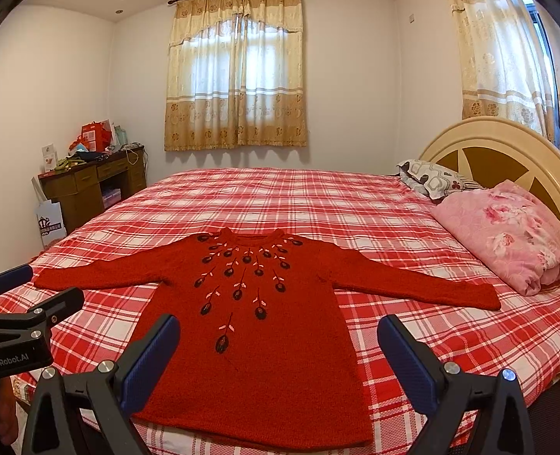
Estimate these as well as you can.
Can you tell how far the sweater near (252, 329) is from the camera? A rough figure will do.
It's about 34 cm away.
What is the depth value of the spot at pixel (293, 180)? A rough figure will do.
128 cm or so.
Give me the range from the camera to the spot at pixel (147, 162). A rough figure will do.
It's 244 cm away.
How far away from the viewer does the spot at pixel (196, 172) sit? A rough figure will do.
It's 149 cm away.
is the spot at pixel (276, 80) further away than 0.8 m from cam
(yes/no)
Yes.
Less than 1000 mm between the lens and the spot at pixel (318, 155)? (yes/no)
No.
